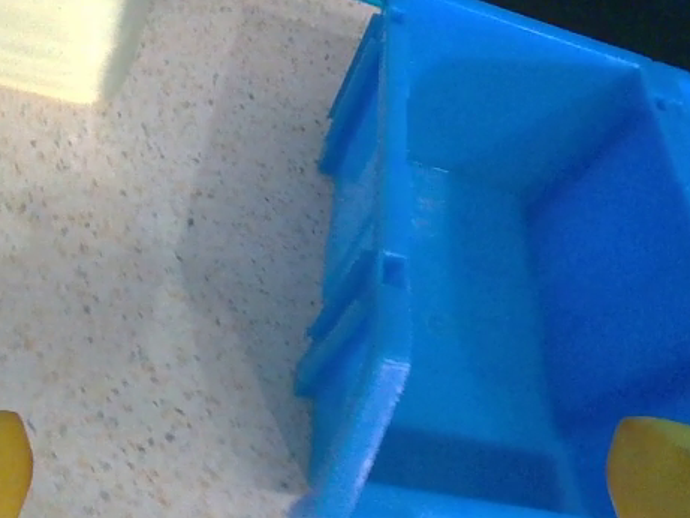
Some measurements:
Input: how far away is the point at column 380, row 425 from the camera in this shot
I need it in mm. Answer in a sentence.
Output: The estimated depth of the point at column 380, row 425 from the camera is 181 millimeters.
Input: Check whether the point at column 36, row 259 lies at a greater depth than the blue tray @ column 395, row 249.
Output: yep
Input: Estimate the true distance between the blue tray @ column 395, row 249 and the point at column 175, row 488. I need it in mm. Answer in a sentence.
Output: The Euclidean distance from the blue tray @ column 395, row 249 to the point at column 175, row 488 measures 136 millimeters.
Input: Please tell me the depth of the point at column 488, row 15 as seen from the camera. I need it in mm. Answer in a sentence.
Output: The point at column 488, row 15 lies at roughly 291 millimeters from the camera.
